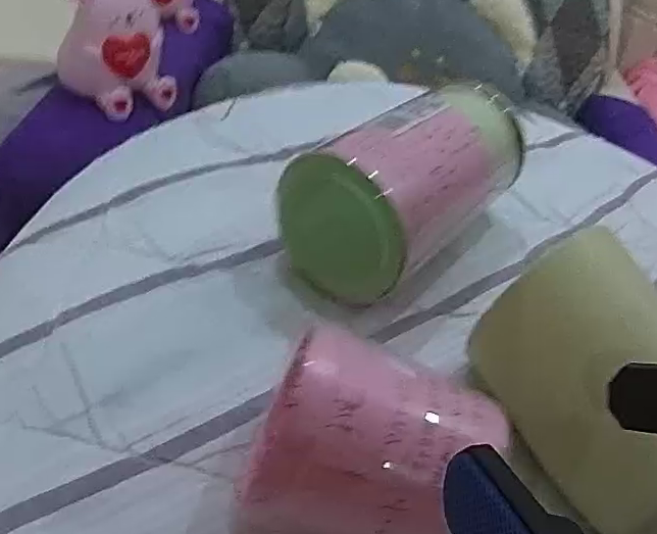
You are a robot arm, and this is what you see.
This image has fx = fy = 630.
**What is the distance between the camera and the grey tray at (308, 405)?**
This photo doesn't show any grey tray.

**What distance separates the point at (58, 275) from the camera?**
9.7 inches.

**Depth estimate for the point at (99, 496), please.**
7.0 inches.

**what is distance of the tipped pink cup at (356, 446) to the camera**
6.1 inches.

